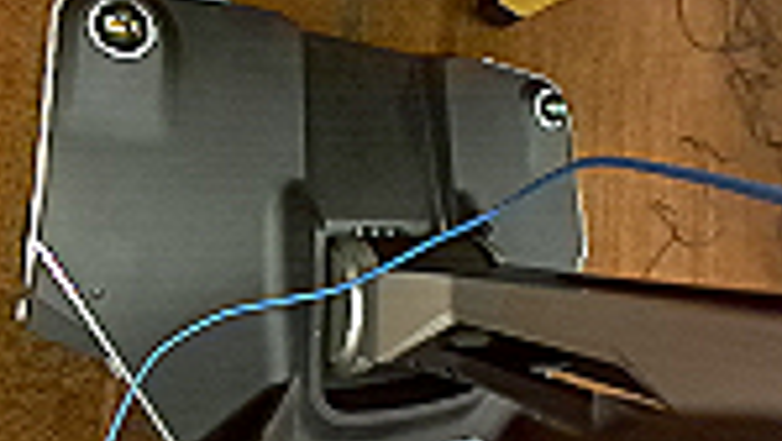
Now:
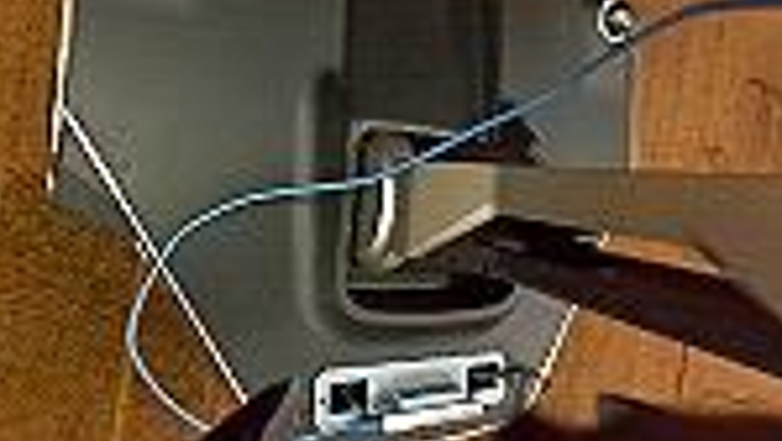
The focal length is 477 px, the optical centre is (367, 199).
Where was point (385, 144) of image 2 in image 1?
[349, 249]
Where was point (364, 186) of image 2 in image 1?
[332, 296]
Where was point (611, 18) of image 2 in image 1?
[546, 107]
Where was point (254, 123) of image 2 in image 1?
[223, 238]
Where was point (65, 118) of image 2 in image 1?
[39, 253]
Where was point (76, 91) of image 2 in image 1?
[49, 227]
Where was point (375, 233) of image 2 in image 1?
[344, 338]
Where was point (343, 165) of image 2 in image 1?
[312, 271]
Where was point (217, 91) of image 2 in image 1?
[187, 212]
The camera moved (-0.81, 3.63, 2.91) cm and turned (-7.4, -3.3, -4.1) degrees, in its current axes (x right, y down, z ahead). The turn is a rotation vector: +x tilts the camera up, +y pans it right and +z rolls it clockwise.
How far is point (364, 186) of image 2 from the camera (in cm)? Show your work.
Match in image 1: (332, 296)
Lens distortion: small
With the camera's turn undone = (332, 296) rotated by (7.4, 3.3, 4.1) degrees = (355, 231)
Shift in y = 231 − 186 = 45 px
Pixels from centre = 231 − 199 = 32 px
Depth = (focal length × move down − pixels from centre × move ahead) / shift = (477 × 3.63 − 32 × 2.91) / 45 = (1731.51 − 93.12) / 45 = 1638.39 / 45 = 36.4 cm
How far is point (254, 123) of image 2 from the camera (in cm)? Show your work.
Match in image 1: (223, 238)
Lens distortion: small
With the camera's turn undone = (223, 238) rotated by (7.4, 3.3, 4.1) degrees = (252, 167)
Shift in y = 167 − 123 = 44 px
Pixels from centre = 167 − 199 = -32 px
Depth = (focal length × move down − pixels from centre × move ahead) / shift = (477 × 3.63 − (-32) × 2.91) / 44 = (1731.51 − (-93.12)) / 44 = 1824.63 / 44 = 41.5 cm
